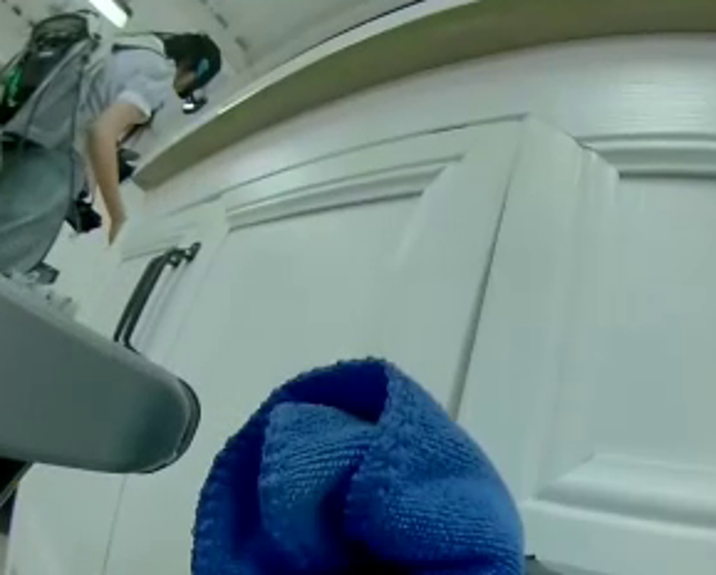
**Question:** For this image, is the camera closer to point [573, 439] or not, when compared with point [315, 509]? Answer in JSON.
**Answer:** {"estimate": false}

**Question:** What's the camera depth reading for point [328, 154], in cm? Answer in JSON.
**Answer:** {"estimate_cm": 30.0}

**Question:** Depth of point [248, 211] from the viewer, in cm? Answer in JSON.
**Answer:** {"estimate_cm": 33.2}

**Question:** How do point [714, 68] and point [469, 548] compare, which is closer to the camera? Answer in JSON.
**Answer:** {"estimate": "point [469, 548]"}

